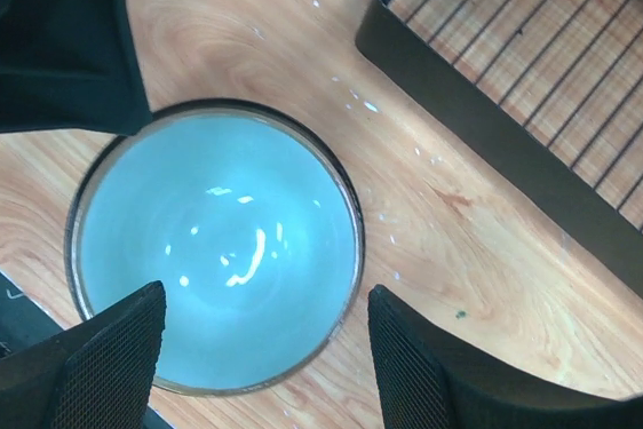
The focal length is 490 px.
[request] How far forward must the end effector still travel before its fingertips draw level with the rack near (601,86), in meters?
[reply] 0.183
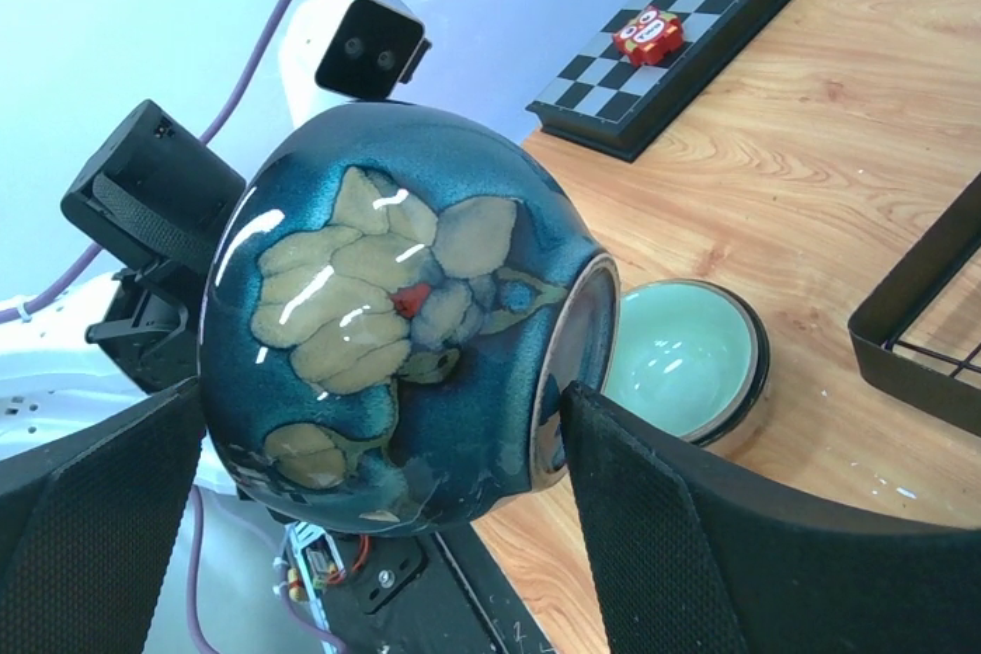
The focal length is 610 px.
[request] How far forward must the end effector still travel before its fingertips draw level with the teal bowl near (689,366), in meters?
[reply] 0.150
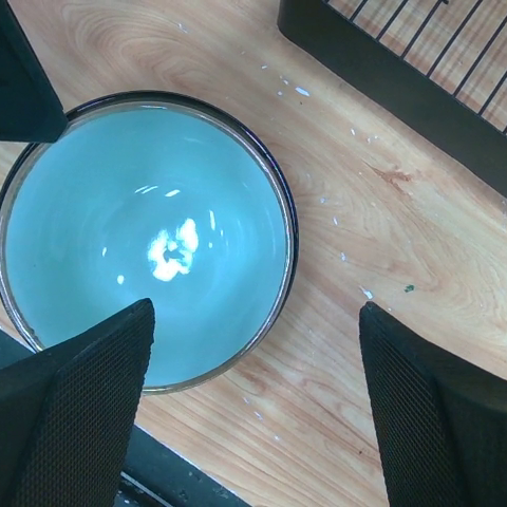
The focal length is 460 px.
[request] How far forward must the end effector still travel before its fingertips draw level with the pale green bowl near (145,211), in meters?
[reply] 0.081
